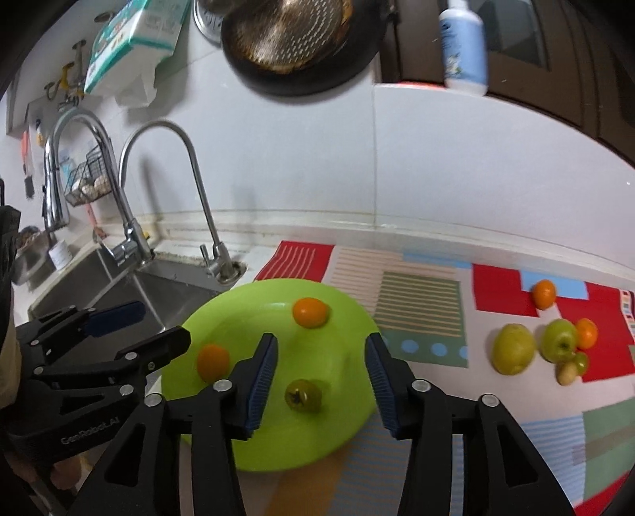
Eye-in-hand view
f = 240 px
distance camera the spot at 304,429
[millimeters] About 160 mm.
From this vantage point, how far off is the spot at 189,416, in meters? The depth is 0.06 m.
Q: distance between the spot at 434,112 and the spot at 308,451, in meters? About 0.37 m apart.
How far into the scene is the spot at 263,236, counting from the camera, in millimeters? The camera is 411 mm from the spot at 263,236.
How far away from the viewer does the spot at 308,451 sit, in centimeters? It's roughly 14 cm from the lens.
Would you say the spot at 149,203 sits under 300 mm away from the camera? No
